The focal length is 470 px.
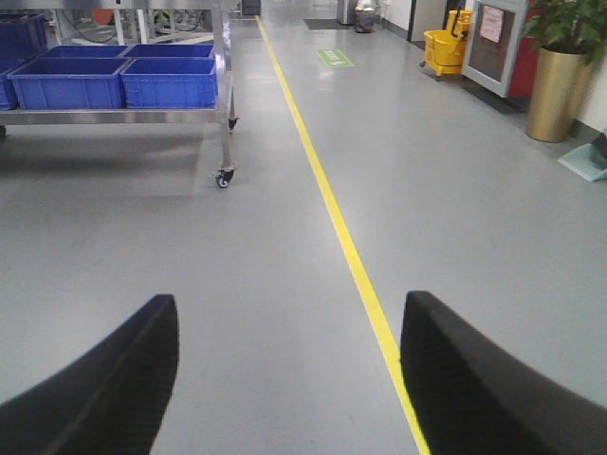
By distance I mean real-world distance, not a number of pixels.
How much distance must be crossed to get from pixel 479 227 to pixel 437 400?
82.91 inches

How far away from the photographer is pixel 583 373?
54.19 inches

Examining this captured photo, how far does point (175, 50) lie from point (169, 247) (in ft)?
3.891

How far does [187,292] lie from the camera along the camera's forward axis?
1.639 meters

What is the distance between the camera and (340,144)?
281.6 centimetres

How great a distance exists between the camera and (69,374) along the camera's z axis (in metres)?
0.081

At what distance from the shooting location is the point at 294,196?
2.248 m

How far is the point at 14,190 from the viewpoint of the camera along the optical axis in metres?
2.246

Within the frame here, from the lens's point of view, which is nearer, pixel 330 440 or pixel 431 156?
pixel 330 440

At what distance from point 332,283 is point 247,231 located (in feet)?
1.538

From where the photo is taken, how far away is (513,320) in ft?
5.105

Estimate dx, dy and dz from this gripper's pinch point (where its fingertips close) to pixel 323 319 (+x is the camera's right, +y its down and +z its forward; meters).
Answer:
(0.097, 0.339, 1.415)

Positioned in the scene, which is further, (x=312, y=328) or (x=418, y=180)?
(x=418, y=180)

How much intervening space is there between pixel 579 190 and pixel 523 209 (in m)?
0.417

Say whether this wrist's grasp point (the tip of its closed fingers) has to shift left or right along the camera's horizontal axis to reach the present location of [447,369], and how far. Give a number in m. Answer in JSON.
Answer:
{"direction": "right", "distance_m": 0.030}

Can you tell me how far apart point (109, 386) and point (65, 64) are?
257.5 cm

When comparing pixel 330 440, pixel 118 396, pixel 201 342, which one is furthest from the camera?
pixel 201 342

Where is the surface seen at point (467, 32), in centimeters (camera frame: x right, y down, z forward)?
(138.8, -140.4, 380.2)

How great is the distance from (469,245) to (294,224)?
0.730 meters

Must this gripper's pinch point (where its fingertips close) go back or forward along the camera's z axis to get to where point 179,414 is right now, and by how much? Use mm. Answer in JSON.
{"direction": "forward", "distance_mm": 1105}

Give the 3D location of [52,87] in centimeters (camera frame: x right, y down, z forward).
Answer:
(-104.6, -51.8, 204.5)

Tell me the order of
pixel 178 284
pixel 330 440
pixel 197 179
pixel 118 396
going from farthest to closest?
pixel 197 179
pixel 178 284
pixel 330 440
pixel 118 396

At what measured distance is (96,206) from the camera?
2.130m

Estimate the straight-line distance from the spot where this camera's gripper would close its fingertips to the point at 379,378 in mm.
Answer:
1323

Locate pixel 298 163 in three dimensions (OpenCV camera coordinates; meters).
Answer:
(0.022, -0.240, 2.573)

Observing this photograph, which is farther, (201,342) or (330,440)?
(201,342)

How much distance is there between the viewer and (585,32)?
2521 mm
